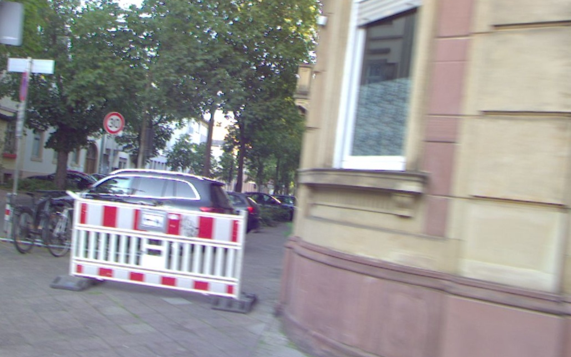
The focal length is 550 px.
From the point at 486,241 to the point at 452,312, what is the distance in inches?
22.0

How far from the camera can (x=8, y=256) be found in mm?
7976

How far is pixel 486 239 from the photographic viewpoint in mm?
4163

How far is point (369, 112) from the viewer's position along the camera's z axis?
19.1 feet

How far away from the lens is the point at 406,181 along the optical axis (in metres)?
4.48

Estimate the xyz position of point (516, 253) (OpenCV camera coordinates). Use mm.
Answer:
(1598, 513, 4075)

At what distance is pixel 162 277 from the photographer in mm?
6314

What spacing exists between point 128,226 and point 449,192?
3.68 meters

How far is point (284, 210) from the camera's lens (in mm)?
32135

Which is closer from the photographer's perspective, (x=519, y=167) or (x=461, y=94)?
(x=519, y=167)

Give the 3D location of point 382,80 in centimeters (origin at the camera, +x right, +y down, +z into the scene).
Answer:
(99, -99, 601)

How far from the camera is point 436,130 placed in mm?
4559

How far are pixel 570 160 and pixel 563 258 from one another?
639mm

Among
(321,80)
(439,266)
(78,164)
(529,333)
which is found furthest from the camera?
(78,164)

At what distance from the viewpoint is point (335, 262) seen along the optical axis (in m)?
4.91

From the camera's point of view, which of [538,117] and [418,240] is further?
[418,240]

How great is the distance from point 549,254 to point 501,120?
959mm

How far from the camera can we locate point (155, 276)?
20.7 feet

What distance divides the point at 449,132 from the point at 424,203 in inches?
22.3

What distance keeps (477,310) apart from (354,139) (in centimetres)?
210

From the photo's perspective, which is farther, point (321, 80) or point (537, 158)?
point (321, 80)

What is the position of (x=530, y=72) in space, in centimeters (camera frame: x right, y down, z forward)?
(169, -71, 414)

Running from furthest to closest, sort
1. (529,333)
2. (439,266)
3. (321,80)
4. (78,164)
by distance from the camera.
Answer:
(78,164) > (321,80) > (439,266) > (529,333)
